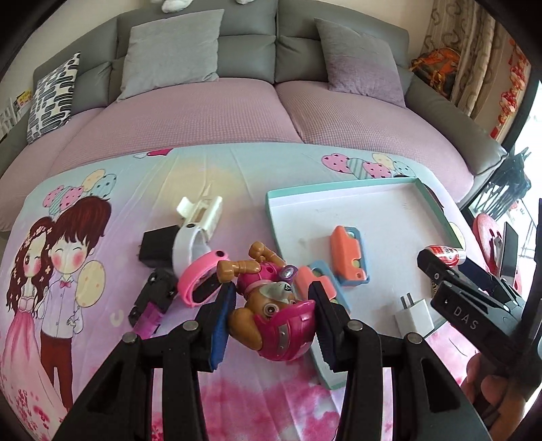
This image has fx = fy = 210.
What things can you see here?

A toy dog, a tray, small colourful items, a patterned tablecloth, a sofa, cushions and black grippers.

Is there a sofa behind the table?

Yes, there is.

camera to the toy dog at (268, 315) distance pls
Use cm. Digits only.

9.5

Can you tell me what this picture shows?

Black grippers reach over a pink cartoon-patterned tablecloth with a toy dog, a white tray and several small items, with a grey and pink sofa behind.

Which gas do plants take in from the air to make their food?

Carbon dioxide.

